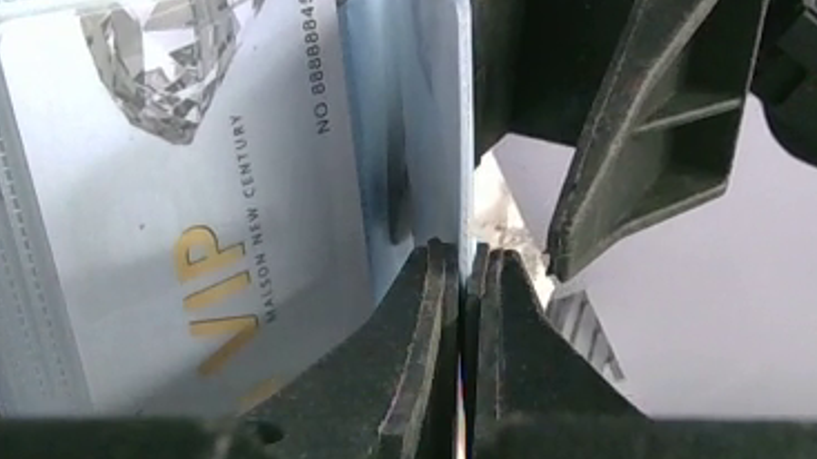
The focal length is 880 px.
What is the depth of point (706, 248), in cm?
73.1
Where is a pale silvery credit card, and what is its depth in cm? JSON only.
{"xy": [183, 145], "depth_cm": 13.9}
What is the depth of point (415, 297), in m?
0.116
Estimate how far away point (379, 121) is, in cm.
16.0
